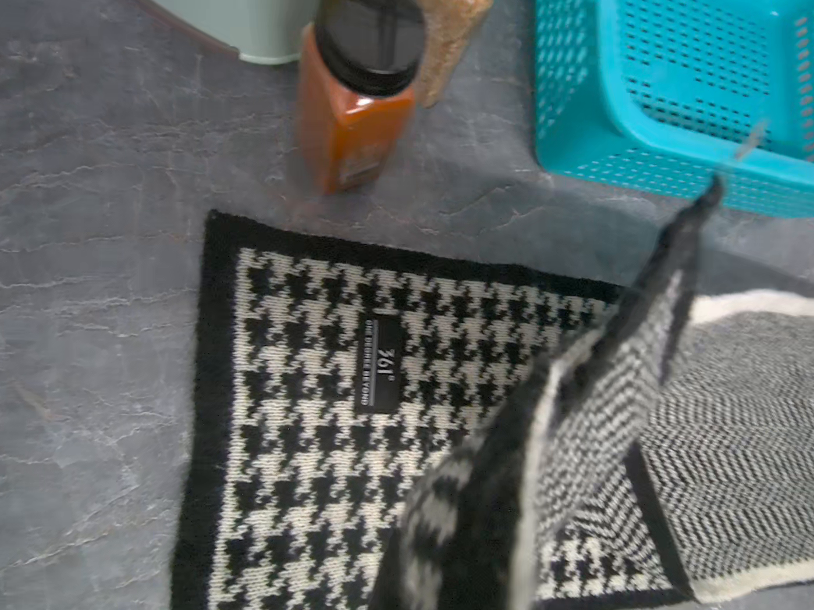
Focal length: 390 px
<question>Does the dark label measure less than 1.3 cm from side to side? Answer yes or no.</question>
<answer>no</answer>
<question>hey which is further back, the dark label or the amber jar at (363, 38)</question>
<answer>the dark label</answer>
<question>Roughly how far is the amber jar at (363, 38) from the dark label at (379, 380) in the actual scene?</question>
<answer>roughly 16 cm</answer>
